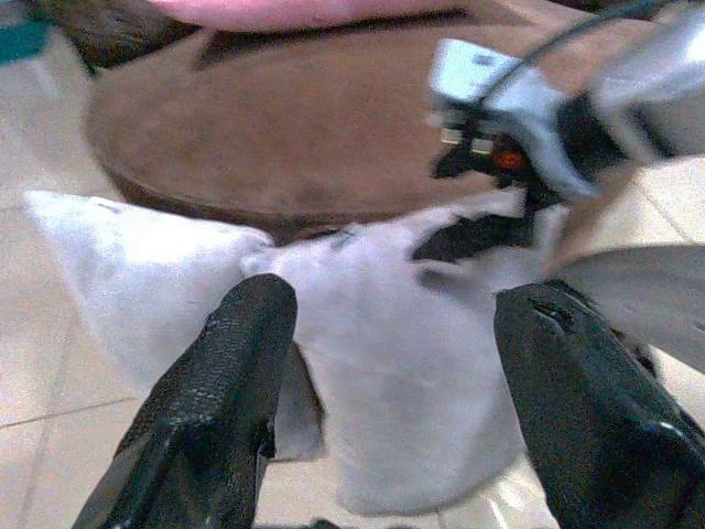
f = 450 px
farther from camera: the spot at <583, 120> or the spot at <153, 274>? The spot at <153, 274>.
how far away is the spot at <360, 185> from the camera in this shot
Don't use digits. Forty-two centimetres.
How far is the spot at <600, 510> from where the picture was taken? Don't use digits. Six centimetres.
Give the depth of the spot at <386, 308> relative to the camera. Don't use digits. Thirty-five centimetres.
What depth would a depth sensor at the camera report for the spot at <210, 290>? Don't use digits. Thirty-eight centimetres.
